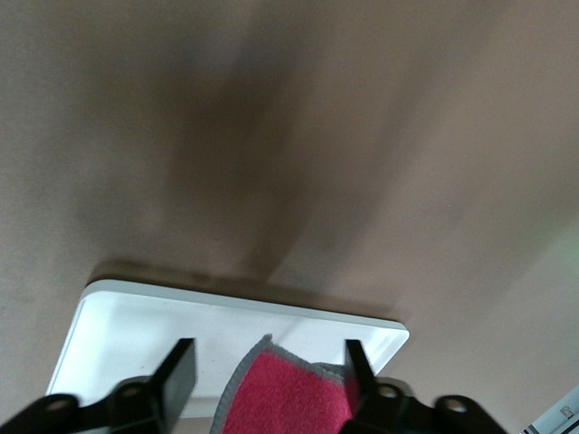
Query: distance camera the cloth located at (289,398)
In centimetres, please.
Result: Roughly 14.3 cm.
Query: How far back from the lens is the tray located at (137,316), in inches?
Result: It's about 7.2 in away.
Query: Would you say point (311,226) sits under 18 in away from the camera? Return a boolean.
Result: True
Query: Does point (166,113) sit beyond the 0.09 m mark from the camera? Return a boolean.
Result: True
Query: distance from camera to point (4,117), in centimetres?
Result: About 12.3 cm.
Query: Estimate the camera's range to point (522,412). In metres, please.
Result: The camera is 0.543 m from point (522,412).
